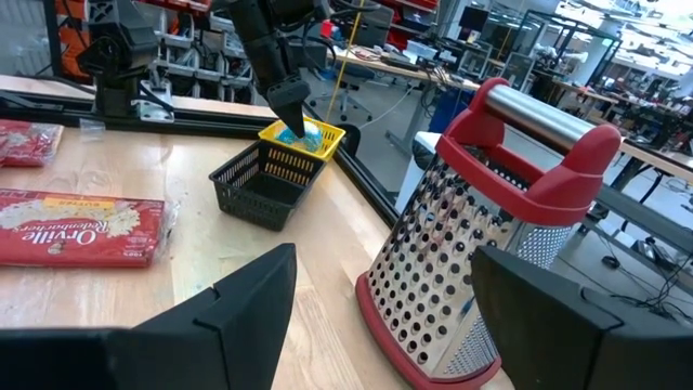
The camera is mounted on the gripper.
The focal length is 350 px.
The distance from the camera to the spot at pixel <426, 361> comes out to 29.6 cm.
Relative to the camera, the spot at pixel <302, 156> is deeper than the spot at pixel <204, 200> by 7.9 cm.
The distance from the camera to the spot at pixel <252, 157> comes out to 52.4 cm.
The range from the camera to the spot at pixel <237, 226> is 43.0 cm.
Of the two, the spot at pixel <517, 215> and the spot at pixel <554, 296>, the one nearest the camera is the spot at pixel <554, 296>.
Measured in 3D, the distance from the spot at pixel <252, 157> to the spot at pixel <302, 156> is 7.4 cm.
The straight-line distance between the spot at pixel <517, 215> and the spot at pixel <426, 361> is 15.0 cm.
